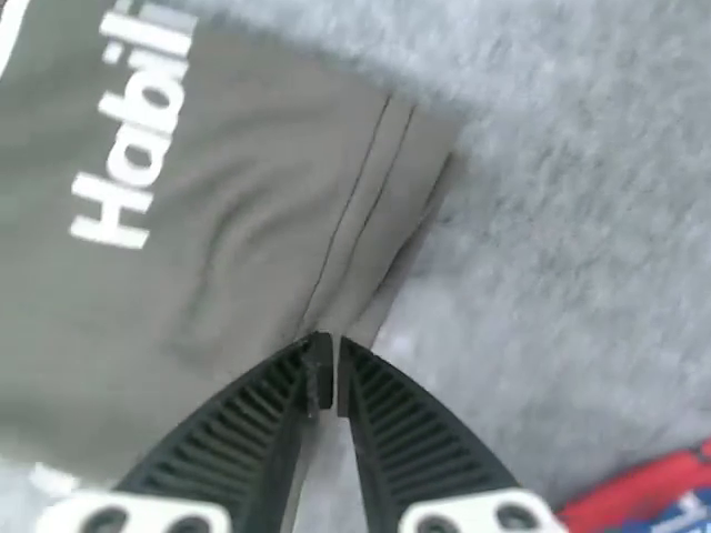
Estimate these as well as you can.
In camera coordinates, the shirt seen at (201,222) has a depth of 13.9 centimeters.
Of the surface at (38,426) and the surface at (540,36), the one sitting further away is the surface at (38,426).
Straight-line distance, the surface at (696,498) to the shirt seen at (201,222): 17.7 centimeters.
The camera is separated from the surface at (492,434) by 17.3 centimeters.
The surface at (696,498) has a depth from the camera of 16.2 centimeters.
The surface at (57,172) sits 13.7 centimeters from the camera.
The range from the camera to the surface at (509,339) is 15.9 centimeters.
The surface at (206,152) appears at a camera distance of 13.5 centimeters.
